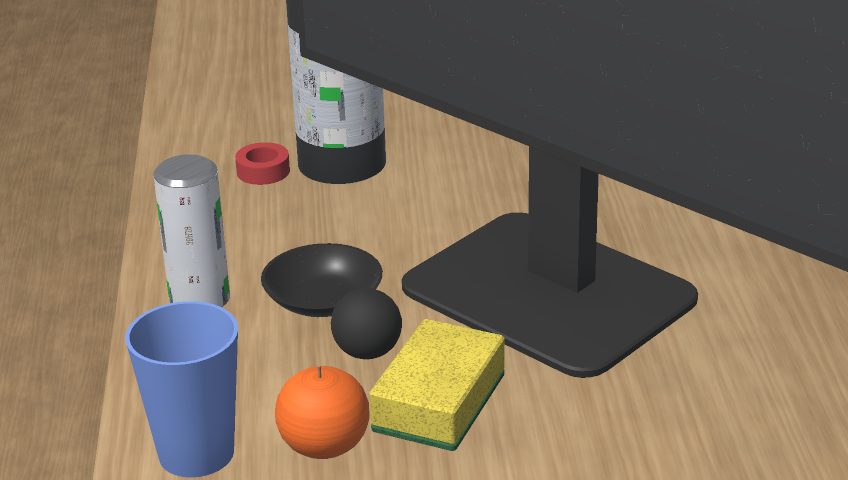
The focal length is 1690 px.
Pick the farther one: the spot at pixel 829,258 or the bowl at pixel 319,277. the bowl at pixel 319,277
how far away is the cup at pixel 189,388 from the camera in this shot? approx. 1.2 m
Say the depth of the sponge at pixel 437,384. approx. 1.3 m
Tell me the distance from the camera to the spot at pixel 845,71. approx. 1.2 m
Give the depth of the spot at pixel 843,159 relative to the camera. approx. 1.2 m
